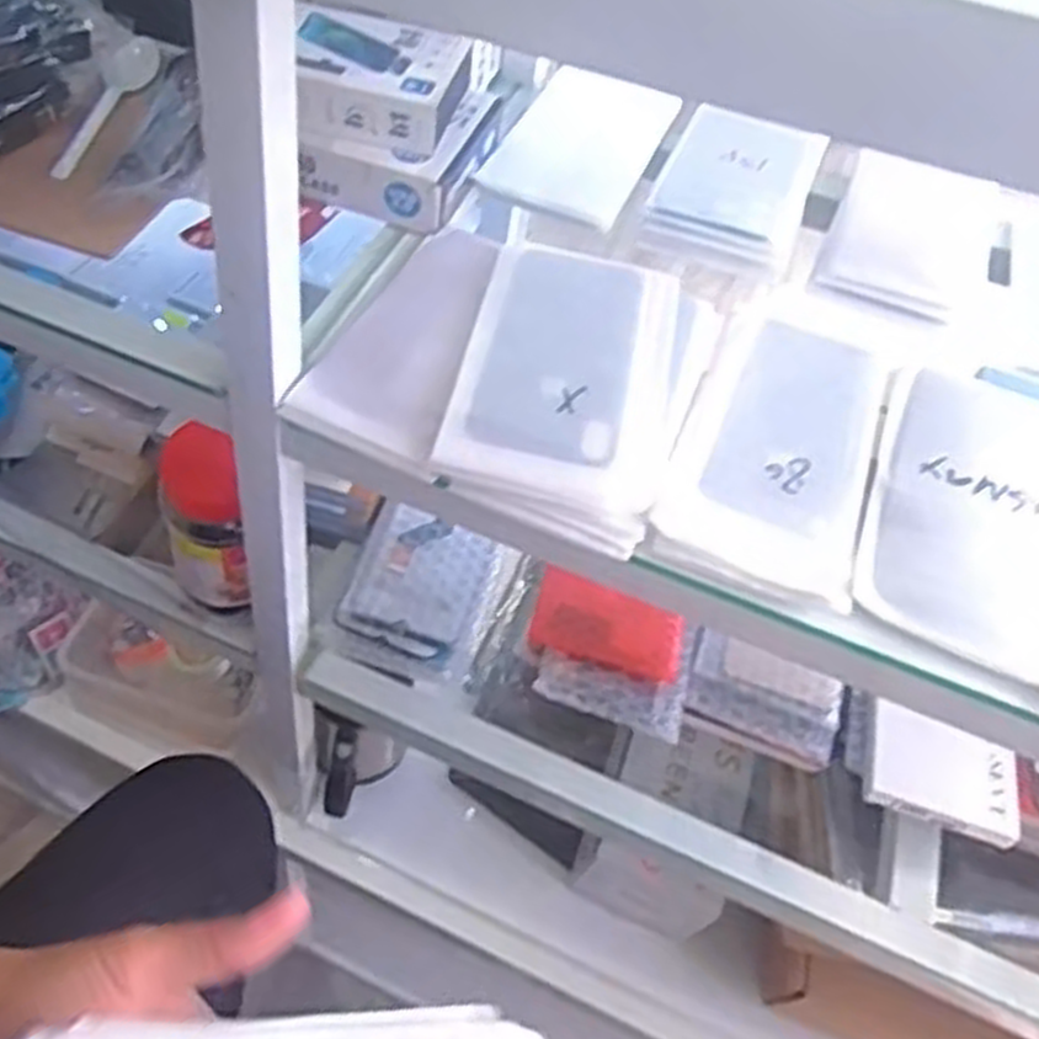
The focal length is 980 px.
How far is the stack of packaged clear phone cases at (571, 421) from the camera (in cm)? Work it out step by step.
Opposite edges: (617, 261), (535, 523)
Physical size: about 13.0 cm
Size in pixels = sqrt((617 - 535)^2 + (523 - 261)^2) = 275 px
Depth = focal length * physical size / size in pixels = 980 * 13.0 / 275 = 46.3 cm
